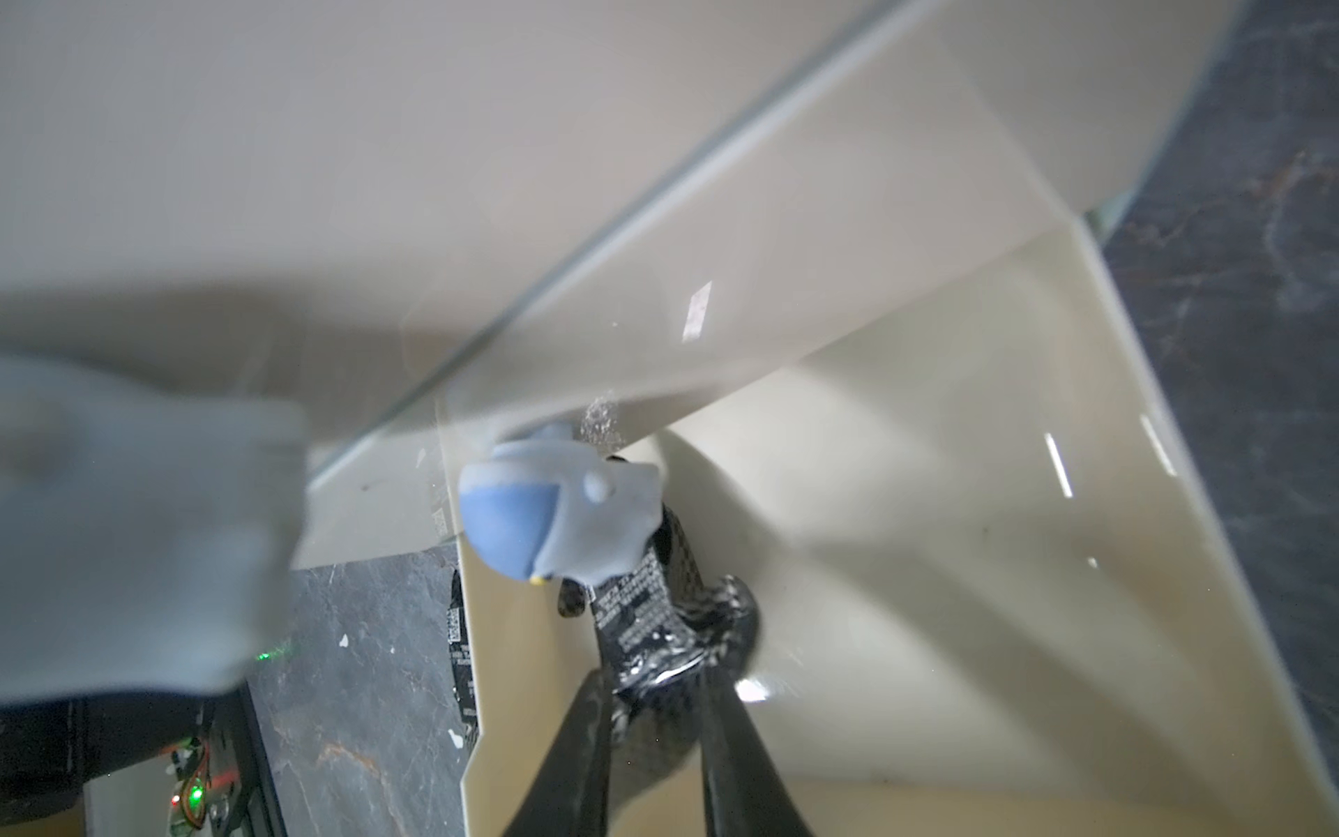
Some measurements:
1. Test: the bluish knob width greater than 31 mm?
no
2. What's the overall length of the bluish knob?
My estimate is 32 mm.
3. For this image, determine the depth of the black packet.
Roughly 139 mm from the viewpoint.
